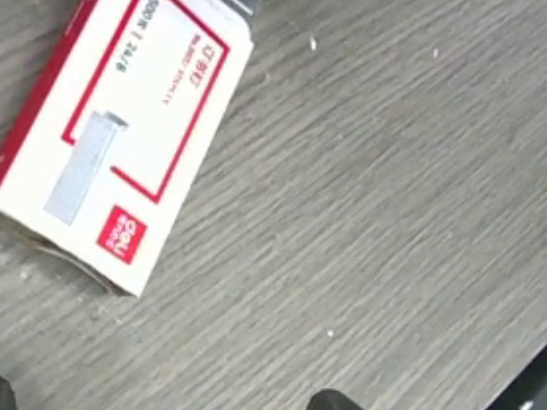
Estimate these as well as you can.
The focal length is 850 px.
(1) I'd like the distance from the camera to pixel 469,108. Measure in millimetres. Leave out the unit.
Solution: 277
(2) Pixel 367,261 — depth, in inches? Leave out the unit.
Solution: 9.6
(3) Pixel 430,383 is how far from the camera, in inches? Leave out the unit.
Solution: 10.2
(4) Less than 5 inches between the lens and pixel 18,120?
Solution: no
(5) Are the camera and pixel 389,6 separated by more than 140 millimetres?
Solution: yes
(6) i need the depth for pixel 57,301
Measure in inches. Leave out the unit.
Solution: 7.1
